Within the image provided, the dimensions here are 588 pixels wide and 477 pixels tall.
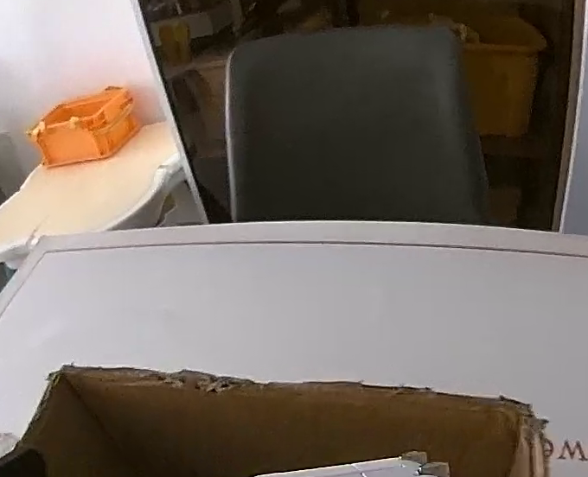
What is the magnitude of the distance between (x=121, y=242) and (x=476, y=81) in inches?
30.35

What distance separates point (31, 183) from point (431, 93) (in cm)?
122.8

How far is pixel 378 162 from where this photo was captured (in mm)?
819

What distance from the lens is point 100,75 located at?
5.105ft

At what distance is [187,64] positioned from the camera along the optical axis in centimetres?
115.5

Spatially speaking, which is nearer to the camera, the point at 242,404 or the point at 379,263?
the point at 242,404

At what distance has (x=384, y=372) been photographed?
15.74 inches

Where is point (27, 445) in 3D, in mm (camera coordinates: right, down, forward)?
(-132, 91, 221)

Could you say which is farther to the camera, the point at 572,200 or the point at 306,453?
the point at 572,200

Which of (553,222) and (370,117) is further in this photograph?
(553,222)

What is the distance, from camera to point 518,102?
40.78 inches

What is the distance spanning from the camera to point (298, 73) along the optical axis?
81.0 cm

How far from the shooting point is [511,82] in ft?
3.32

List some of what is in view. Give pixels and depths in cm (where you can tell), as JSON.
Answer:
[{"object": "white table", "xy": [425, 314], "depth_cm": 43.9}, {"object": "open cardboard box", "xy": [269, 461]}]

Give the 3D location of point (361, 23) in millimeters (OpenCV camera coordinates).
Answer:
(123, -440, 1012)

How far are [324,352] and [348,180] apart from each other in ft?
1.49

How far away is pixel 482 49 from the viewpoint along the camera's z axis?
38.37 inches

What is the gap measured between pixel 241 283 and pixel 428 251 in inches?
7.19
